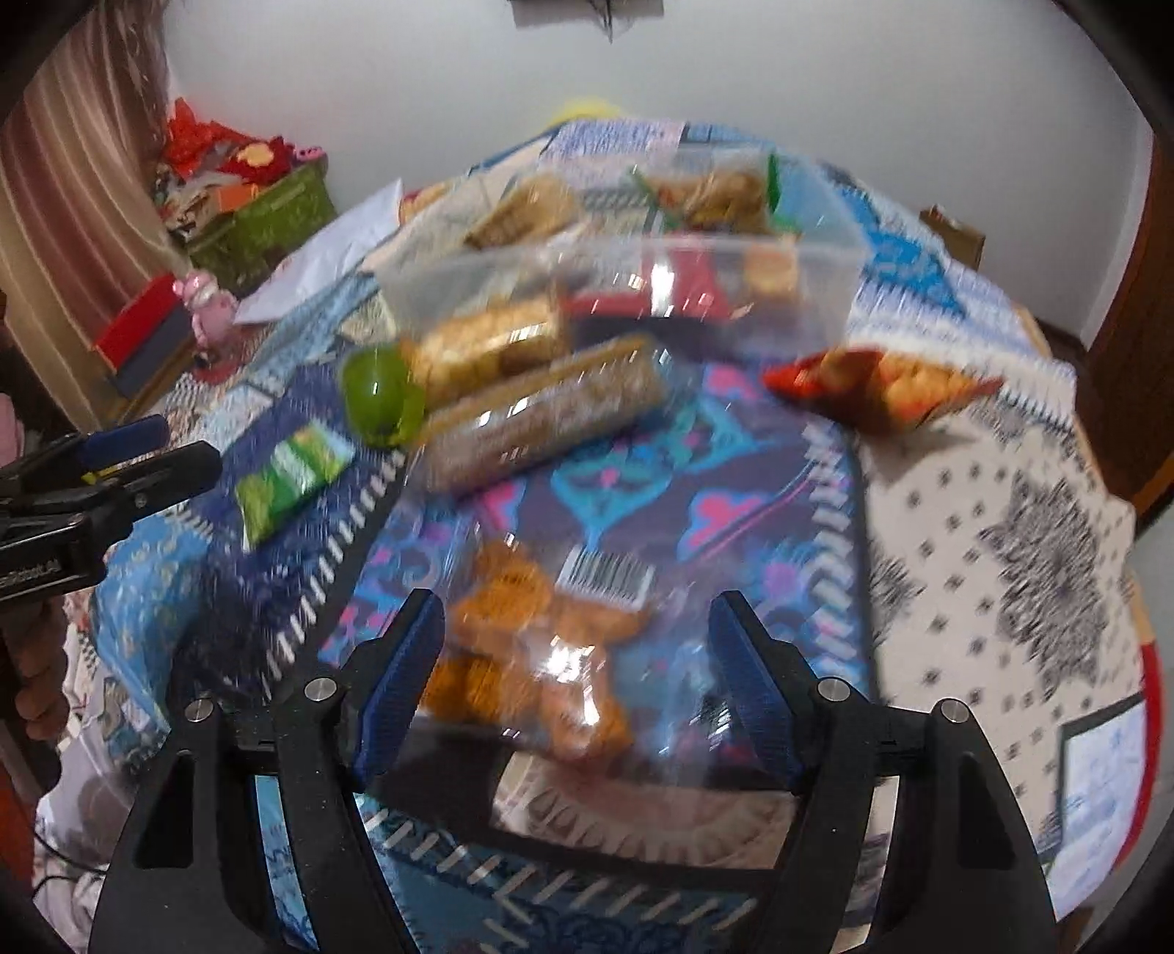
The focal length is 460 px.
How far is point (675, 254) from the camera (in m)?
0.18
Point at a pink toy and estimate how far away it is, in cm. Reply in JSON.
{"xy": [202, 305], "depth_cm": 68.1}
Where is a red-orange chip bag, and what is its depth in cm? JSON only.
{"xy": [888, 390], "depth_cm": 13.0}
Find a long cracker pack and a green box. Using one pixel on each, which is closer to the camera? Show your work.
Long cracker pack: pixel (544, 423), depth ≈ 17.9 cm
Green box: pixel (257, 213), depth ≈ 98.0 cm
Comparison: 17.9 < 98.0
Closer to the camera: long cracker pack
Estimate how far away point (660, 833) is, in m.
0.09
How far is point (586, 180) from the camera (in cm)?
37.1
